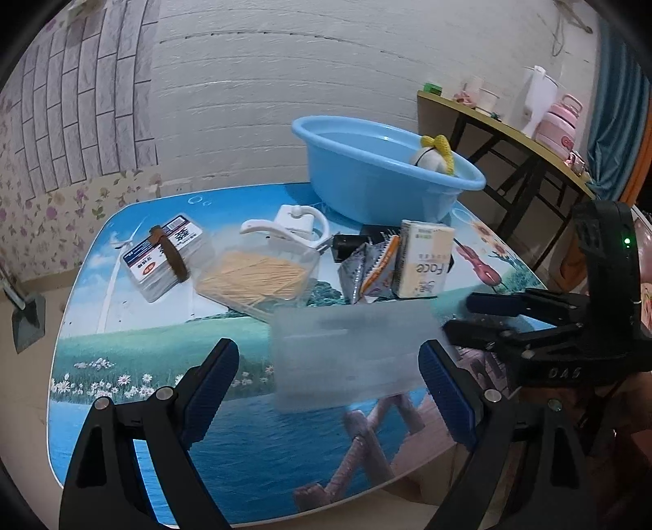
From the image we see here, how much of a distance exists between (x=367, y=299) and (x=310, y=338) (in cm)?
5.5

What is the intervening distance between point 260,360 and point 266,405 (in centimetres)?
3.2

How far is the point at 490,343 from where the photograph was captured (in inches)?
5.00

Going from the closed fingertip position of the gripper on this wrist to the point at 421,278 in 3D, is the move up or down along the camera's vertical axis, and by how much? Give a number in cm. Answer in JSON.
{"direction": "up", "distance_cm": 3.0}

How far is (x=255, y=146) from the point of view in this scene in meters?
0.699

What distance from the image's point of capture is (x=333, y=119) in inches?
13.41

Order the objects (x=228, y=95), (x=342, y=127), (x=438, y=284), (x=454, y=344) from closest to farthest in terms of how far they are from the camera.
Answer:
(x=454, y=344) → (x=438, y=284) → (x=342, y=127) → (x=228, y=95)

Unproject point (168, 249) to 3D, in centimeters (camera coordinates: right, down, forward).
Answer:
(-12.7, -1.8, 17.0)

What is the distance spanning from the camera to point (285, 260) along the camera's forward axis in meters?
0.208

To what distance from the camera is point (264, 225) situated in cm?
19.4

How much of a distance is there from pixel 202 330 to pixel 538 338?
0.710 ft

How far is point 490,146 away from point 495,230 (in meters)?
0.998

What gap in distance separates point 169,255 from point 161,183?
2.279 feet

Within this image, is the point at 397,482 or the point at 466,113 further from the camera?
the point at 466,113

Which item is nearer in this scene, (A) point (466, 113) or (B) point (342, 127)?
(B) point (342, 127)

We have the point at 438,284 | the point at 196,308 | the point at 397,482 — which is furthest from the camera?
the point at 438,284

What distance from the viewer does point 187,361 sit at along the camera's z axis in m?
0.142

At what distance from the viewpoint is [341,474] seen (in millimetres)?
107

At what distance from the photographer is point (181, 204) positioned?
0.904 ft

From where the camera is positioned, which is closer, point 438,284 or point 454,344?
point 454,344

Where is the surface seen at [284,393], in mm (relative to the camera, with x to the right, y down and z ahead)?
(-27, 74, 140)

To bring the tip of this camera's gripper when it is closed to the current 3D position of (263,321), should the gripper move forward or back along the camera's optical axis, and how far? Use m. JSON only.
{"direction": "forward", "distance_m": 0.045}

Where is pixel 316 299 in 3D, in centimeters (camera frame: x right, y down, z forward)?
(-0.9, 2.1, 19.8)

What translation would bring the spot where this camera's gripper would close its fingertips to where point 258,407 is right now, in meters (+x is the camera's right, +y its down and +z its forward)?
(-0.041, 0.045, 0.000)

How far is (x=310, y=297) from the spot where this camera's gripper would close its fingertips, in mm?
72

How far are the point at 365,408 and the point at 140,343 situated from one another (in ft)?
0.539

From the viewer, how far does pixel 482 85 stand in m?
0.634
